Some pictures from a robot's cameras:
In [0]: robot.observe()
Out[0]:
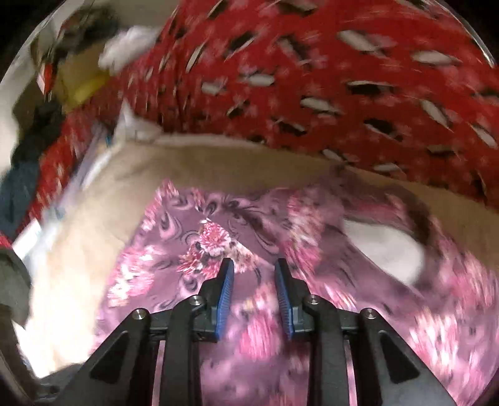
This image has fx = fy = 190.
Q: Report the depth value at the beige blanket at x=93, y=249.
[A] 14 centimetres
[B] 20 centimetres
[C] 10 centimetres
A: [B]
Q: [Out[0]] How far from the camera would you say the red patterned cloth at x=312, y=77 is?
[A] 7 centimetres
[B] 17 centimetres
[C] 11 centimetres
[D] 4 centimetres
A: [B]
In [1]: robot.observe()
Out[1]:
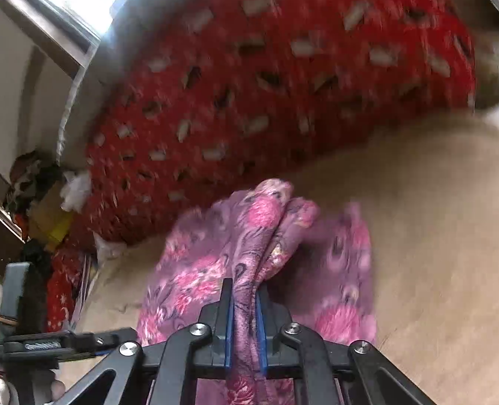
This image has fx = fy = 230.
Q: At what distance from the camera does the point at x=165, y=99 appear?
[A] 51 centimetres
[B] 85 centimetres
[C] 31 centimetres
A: [C]
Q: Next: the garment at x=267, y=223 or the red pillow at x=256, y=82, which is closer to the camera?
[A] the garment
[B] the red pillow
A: [A]
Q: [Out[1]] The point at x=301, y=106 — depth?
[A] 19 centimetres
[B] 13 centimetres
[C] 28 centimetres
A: [C]
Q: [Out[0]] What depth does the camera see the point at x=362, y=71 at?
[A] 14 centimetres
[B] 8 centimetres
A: [A]
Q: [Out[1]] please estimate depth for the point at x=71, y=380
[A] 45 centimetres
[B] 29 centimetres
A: [B]
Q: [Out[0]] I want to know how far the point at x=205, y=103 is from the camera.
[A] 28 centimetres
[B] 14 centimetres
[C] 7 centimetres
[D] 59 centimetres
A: [A]
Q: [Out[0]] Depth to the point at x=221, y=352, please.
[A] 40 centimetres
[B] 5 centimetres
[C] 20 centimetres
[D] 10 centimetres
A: [D]
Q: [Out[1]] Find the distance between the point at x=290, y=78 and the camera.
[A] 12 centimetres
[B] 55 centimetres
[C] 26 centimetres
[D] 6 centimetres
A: [C]
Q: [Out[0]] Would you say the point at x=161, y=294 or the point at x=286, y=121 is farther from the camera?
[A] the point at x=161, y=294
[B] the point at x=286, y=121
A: [B]
